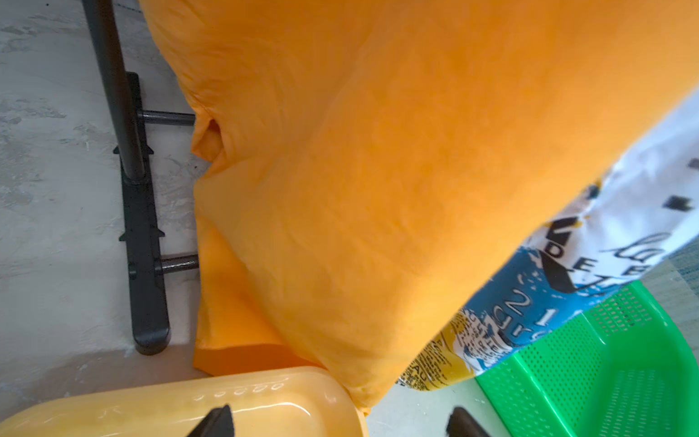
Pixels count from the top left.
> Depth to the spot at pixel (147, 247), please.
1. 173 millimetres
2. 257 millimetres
2. 257 millimetres
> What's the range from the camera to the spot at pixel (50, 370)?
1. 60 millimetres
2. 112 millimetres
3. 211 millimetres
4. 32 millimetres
3. 211 millimetres
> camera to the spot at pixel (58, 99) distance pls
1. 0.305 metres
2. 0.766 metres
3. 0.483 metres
1. 0.305 metres
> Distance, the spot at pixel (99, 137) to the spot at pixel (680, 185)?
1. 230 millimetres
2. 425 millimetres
2. 425 millimetres
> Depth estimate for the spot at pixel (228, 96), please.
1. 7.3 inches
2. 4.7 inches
1. 7.3 inches
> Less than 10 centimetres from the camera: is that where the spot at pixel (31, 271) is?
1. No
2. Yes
1. No
